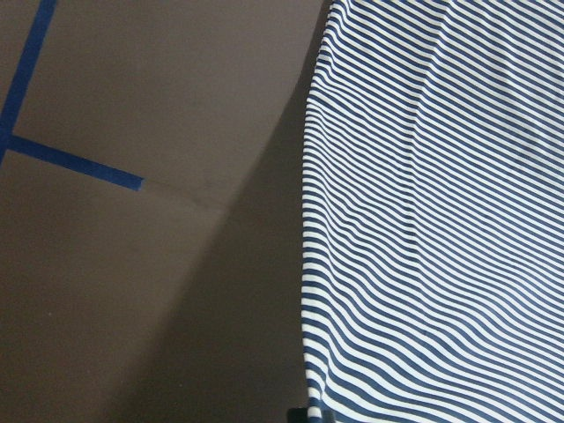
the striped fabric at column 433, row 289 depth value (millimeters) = 292
